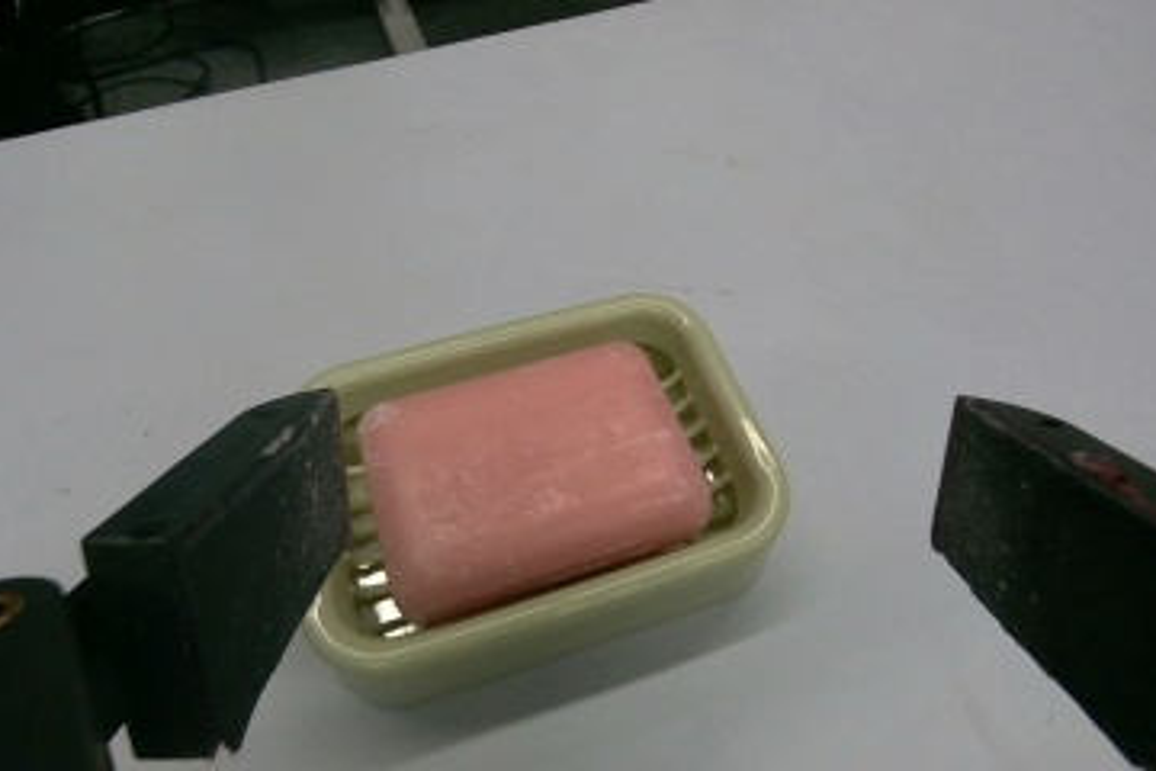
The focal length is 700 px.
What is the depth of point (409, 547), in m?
0.152
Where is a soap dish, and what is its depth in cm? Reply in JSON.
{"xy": [402, 663], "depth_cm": 15.2}
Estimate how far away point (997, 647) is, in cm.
18.5
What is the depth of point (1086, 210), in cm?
27.6
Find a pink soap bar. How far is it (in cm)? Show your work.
Location: (531, 467)
Edge pixels: (376, 521), (686, 438)
Size in the image = √((686 - 376)² + (521 - 438)²) = 321 px
Physical size ≈ 7.5 cm
Depth = focal length · physical size / size in the image = 700 · 7.5 / 321 = 16.4 cm
